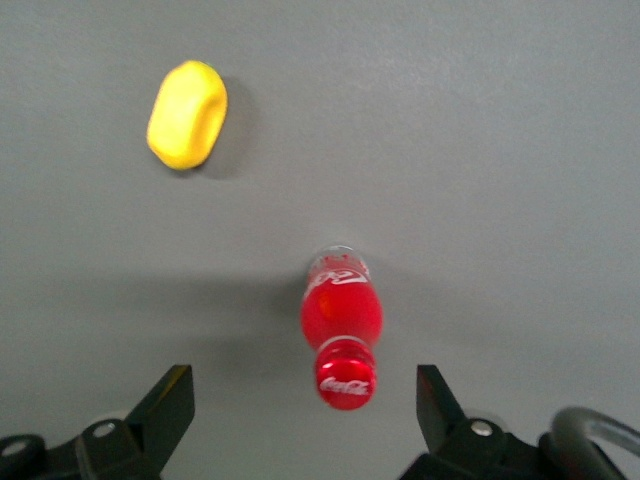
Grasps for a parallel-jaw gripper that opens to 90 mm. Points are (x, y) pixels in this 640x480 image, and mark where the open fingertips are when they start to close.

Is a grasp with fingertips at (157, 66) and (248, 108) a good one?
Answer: Yes

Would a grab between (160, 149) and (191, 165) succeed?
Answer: No

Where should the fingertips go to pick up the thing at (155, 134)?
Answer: [[172, 170], [213, 64]]

